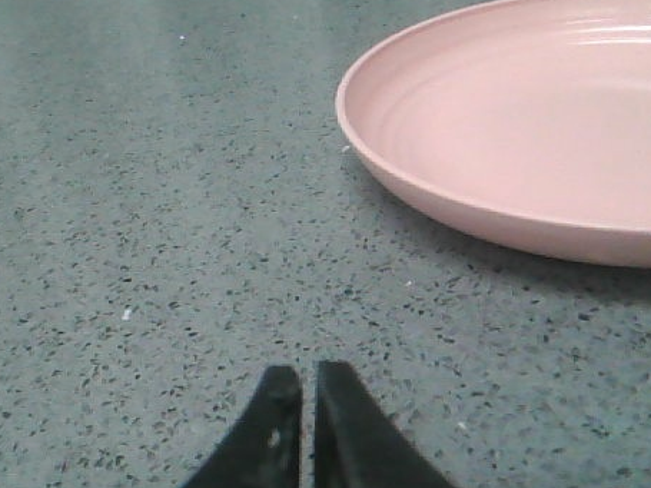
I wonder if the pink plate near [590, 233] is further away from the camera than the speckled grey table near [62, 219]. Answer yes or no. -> no
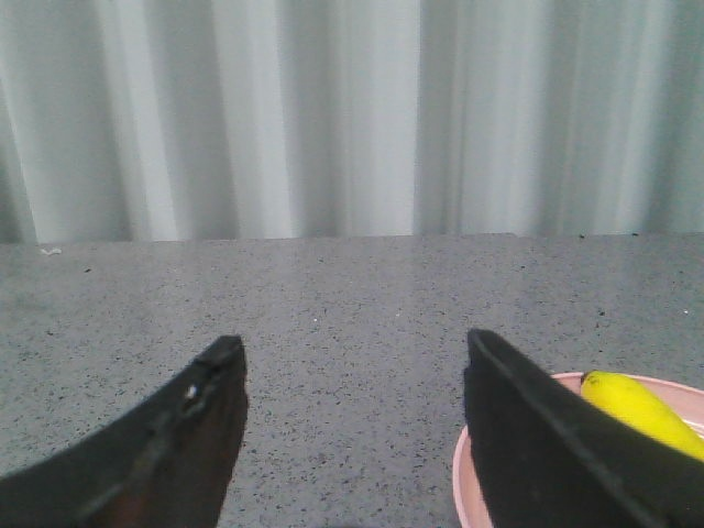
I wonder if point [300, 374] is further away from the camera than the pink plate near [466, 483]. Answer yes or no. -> yes
